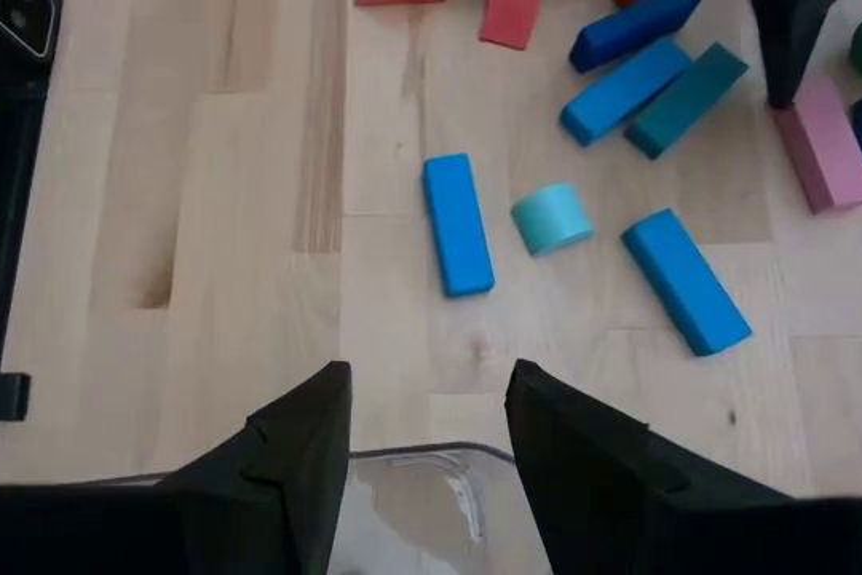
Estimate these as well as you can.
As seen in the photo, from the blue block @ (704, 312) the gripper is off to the left.
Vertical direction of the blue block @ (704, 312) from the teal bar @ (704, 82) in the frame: down
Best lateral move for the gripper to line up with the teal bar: right.
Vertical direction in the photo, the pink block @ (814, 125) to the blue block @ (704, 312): down.
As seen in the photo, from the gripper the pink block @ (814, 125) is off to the right.
